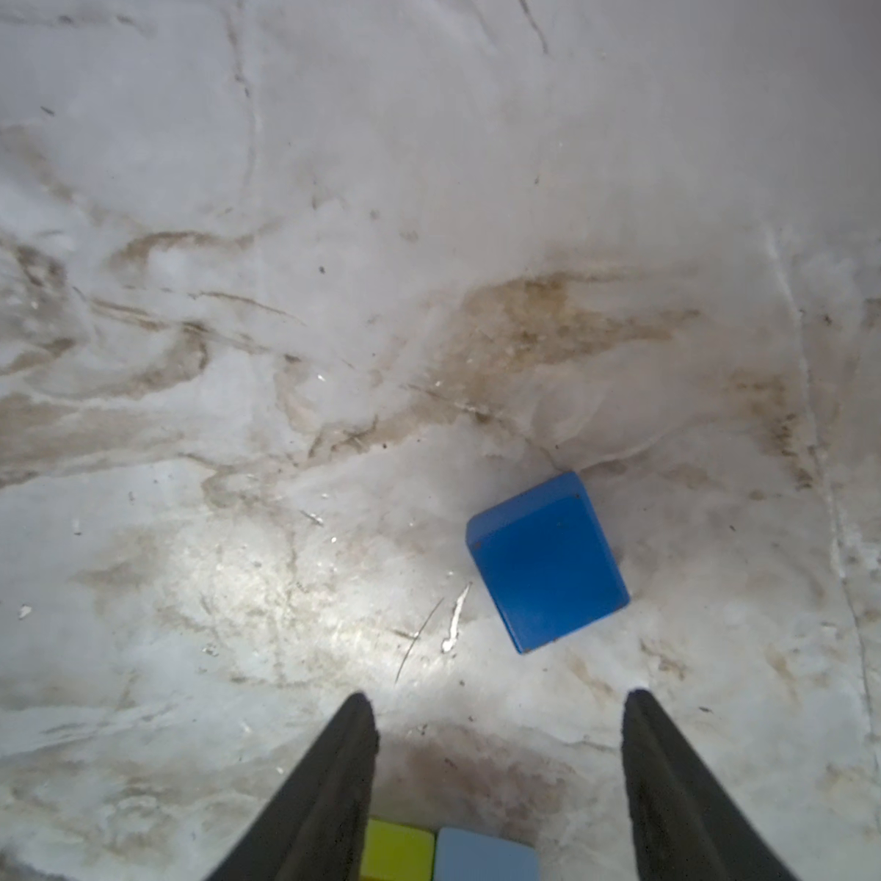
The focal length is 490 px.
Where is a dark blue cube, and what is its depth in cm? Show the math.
Pixel: (545, 560)
Edge pixels: (488, 591), (604, 535)
Size in pixels = √((604 - 488)² + (591 - 535)²) = 129 px
Physical size ≈ 2.9 cm
Distance = focal length · physical size / size in pixels = 490 · 2.9 / 129 = 11.0 cm
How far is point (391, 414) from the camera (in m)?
0.12
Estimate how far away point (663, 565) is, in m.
0.13
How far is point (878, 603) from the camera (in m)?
0.13
